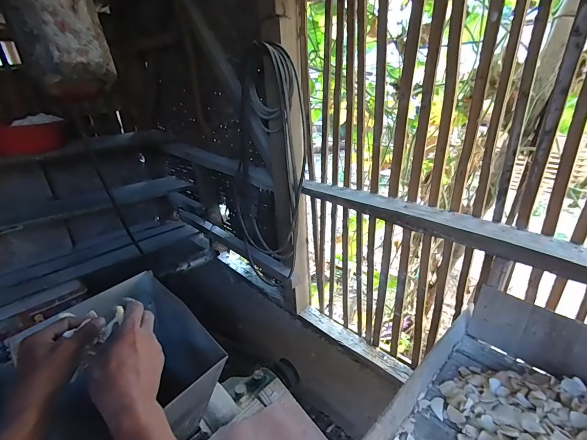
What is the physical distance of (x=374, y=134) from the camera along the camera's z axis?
90.5 cm

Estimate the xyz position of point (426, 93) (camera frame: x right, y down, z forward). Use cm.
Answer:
(33.0, -31.4, 76.9)

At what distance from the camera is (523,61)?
62.2 centimetres

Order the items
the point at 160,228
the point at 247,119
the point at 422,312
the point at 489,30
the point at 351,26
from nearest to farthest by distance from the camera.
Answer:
1. the point at 489,30
2. the point at 351,26
3. the point at 422,312
4. the point at 247,119
5. the point at 160,228

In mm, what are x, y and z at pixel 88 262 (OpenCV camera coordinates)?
(-1103, 227, 1670)

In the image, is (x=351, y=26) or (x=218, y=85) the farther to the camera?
(x=218, y=85)

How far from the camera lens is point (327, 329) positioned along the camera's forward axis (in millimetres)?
1297

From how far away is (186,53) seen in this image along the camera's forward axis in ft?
3.96

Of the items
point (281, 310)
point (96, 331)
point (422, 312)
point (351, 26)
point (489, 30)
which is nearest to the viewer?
point (96, 331)

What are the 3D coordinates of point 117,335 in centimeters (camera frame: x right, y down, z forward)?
(-21.2, 13.9, 37.3)

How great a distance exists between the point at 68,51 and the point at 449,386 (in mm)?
974

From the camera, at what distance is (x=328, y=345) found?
1298mm

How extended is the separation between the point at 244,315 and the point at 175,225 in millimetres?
838

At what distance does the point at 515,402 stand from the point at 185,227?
73.29 inches

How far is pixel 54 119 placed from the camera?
4.269 ft

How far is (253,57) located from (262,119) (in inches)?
7.46

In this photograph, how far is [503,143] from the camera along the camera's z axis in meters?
0.70

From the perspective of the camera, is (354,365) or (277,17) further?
(354,365)

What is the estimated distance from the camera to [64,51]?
1.746 feet

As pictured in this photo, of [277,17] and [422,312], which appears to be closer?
[277,17]

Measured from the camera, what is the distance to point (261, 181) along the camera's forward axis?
125.4 cm

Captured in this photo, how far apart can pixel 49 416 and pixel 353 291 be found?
1022 mm

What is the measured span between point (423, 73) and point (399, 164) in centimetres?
23.6
